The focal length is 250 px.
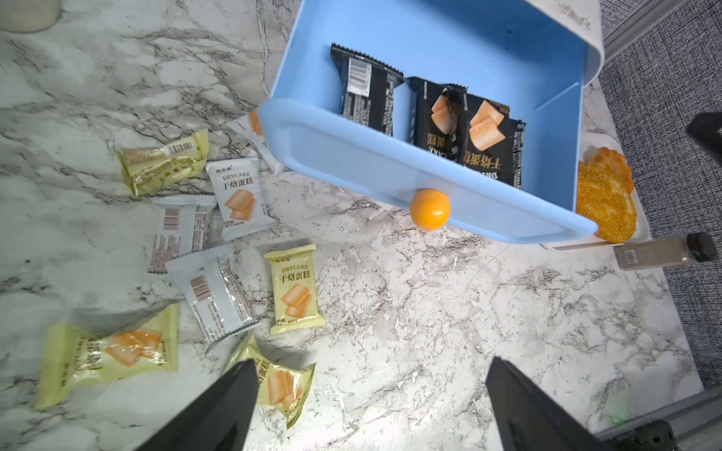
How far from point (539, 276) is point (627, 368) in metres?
0.208

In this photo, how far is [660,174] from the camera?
55.3 cm

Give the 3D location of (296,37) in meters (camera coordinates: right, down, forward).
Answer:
(-0.038, -0.093, 0.130)

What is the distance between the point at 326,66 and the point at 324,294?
0.207 m

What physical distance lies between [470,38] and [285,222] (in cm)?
24.5

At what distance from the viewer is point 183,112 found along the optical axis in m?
0.283

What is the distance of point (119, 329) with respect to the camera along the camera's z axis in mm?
220

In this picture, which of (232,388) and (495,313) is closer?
(232,388)

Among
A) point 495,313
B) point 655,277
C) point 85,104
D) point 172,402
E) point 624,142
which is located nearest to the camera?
point 172,402

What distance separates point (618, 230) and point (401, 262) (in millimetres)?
390

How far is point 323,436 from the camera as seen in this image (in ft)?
0.818

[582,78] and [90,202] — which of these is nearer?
[582,78]

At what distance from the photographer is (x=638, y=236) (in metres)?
0.495

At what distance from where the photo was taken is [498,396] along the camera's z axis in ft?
0.281

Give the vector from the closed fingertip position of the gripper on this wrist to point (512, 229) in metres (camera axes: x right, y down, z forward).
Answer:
(0.098, -0.051, 0.078)

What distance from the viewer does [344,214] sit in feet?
1.031

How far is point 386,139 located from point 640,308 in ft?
2.010

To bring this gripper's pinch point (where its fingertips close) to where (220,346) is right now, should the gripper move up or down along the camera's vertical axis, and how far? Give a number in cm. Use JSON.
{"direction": "down", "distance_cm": 5.4}

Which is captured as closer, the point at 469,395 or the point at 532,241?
the point at 532,241

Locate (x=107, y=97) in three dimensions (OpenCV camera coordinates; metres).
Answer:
(-0.272, -0.129, 0.261)

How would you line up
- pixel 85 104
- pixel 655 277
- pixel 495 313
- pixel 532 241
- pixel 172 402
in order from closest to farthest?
pixel 532 241, pixel 172 402, pixel 85 104, pixel 495 313, pixel 655 277

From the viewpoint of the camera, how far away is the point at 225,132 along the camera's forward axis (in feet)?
0.961

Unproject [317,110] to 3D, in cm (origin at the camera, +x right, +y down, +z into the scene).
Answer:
(-2.1, -4.5, 10.3)

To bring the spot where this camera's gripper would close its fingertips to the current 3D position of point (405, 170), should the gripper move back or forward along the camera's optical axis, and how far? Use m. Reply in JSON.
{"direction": "forward", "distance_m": 0.031}

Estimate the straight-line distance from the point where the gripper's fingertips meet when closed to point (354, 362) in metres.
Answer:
0.200

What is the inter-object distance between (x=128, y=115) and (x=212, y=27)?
150 millimetres

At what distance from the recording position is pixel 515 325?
0.355m
